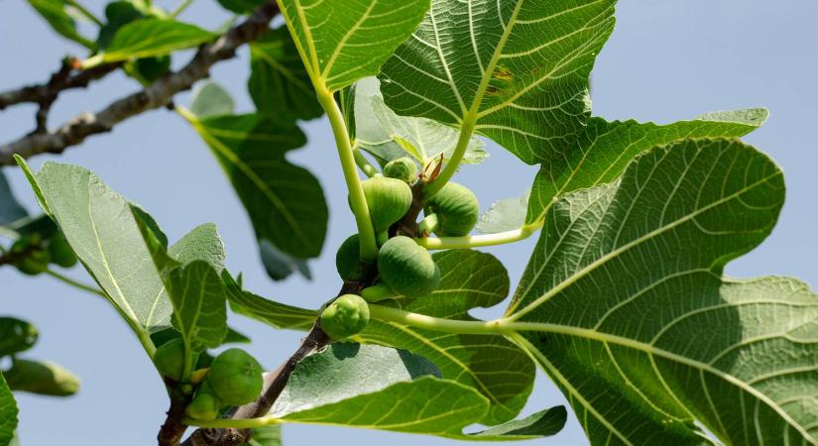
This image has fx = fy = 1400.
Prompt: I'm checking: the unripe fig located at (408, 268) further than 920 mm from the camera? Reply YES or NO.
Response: NO.

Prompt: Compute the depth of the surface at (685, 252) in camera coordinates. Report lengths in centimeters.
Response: ~64.2 cm.

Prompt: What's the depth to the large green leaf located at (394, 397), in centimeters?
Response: ~59.6 cm.

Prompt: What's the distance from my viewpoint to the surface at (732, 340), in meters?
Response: ~0.626 m.

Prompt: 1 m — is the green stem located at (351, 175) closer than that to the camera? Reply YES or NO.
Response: YES.

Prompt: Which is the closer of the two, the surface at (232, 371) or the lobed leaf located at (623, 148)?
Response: The surface at (232, 371).

